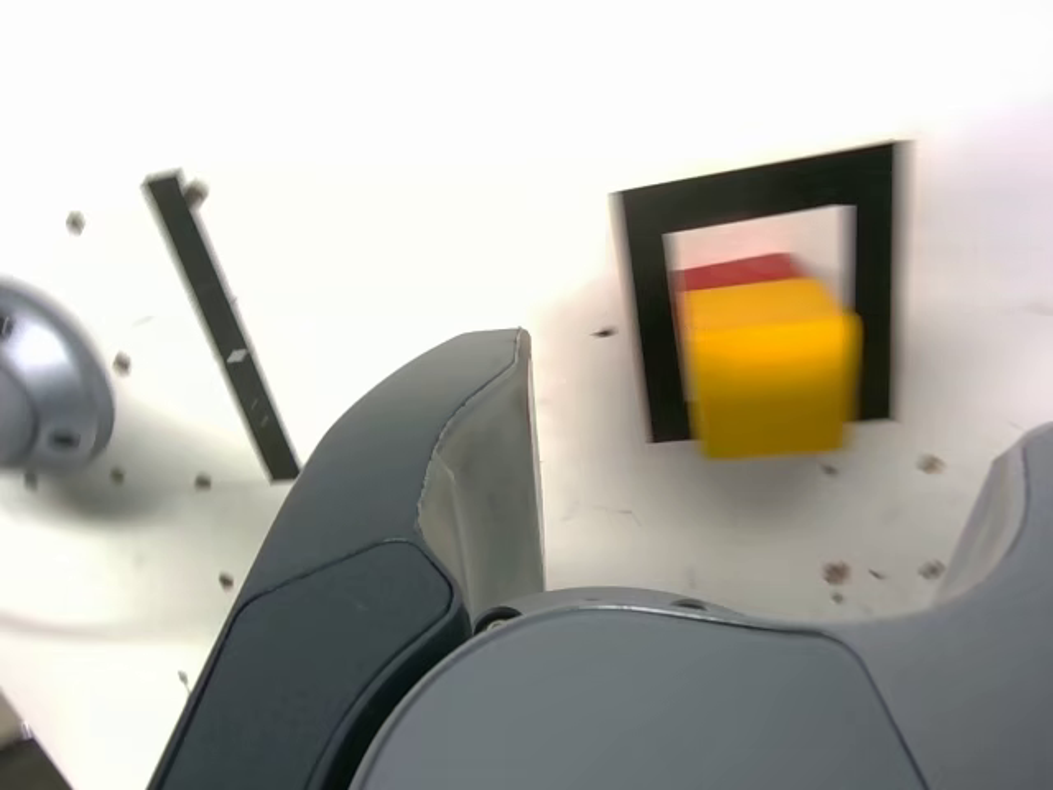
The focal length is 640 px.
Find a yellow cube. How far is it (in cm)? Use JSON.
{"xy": [769, 346], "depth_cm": 16.5}
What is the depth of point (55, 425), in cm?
30.6
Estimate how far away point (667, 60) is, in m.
0.215
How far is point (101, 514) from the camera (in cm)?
35.4
